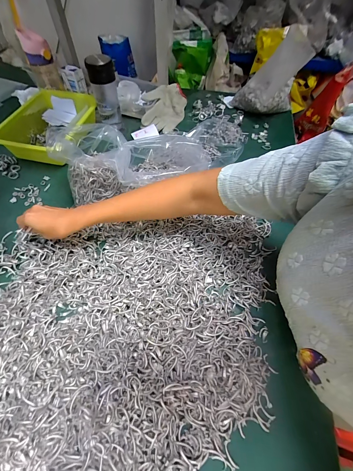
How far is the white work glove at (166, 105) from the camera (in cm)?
72.6
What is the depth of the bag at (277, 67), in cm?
68.9
